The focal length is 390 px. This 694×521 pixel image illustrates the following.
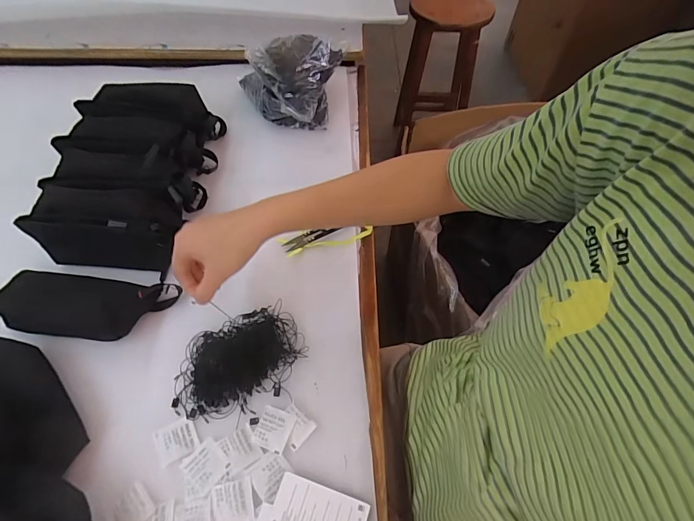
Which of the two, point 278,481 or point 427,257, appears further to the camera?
point 427,257

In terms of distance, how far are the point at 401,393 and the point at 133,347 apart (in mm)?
343

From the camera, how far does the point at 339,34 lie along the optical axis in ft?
2.822

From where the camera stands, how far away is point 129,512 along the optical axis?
0.382 metres

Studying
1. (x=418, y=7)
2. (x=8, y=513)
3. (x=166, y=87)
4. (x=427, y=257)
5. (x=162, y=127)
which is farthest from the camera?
(x=418, y=7)

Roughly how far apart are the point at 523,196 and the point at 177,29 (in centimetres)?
82.2

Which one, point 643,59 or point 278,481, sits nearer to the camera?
point 643,59

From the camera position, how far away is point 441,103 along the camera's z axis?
1.765 m

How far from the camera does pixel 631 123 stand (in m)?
0.224

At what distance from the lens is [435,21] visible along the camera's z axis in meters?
1.308

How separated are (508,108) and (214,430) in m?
1.000

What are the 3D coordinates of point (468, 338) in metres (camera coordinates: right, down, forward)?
(0.154, 0.099, 0.491)

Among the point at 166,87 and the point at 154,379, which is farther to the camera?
the point at 166,87

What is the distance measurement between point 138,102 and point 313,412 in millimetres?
537

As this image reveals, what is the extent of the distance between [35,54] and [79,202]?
52.2cm

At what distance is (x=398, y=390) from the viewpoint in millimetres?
515

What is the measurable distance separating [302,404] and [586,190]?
34.7 cm

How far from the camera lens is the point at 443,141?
1.038 metres

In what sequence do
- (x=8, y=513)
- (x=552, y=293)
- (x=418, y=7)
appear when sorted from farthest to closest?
(x=418, y=7), (x=8, y=513), (x=552, y=293)

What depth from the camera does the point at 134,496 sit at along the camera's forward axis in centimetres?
39.0

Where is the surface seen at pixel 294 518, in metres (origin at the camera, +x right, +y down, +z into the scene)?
(-0.051, 0.249, 0.375)

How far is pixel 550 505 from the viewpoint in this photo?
27.2 cm

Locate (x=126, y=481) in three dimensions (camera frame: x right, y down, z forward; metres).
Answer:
(-0.226, 0.226, 0.397)
